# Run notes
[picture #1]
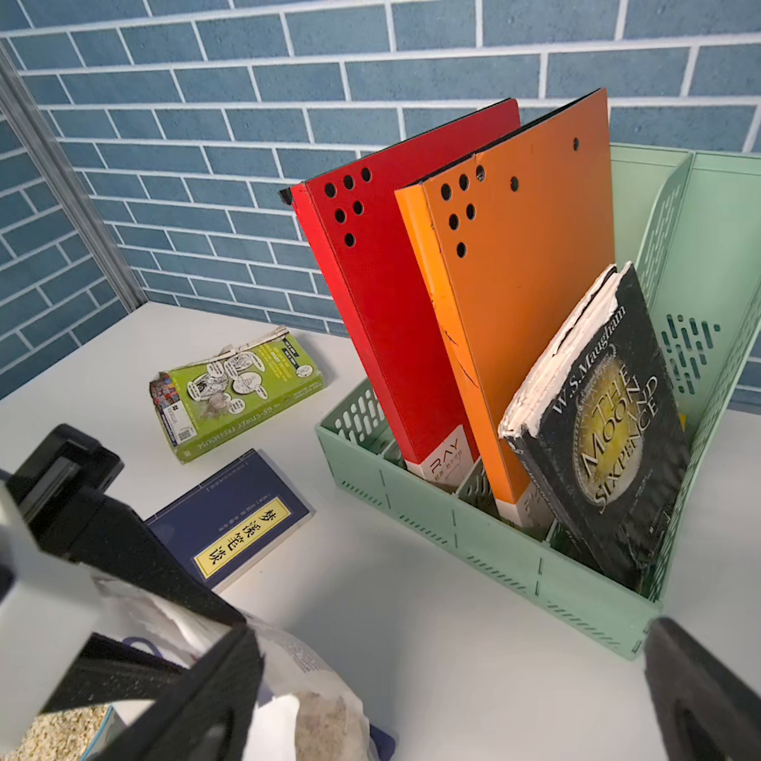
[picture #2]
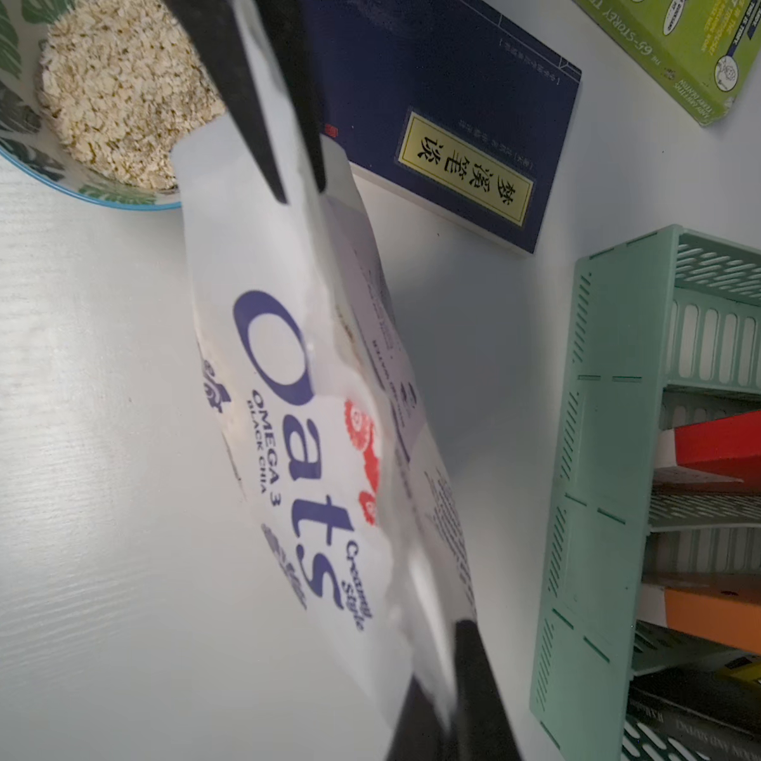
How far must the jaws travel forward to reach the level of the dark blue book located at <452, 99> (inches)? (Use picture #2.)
10.8
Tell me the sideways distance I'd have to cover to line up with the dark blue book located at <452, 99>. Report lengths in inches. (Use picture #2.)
right 0.2
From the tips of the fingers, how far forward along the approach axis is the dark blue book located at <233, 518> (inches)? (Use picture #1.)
11.5
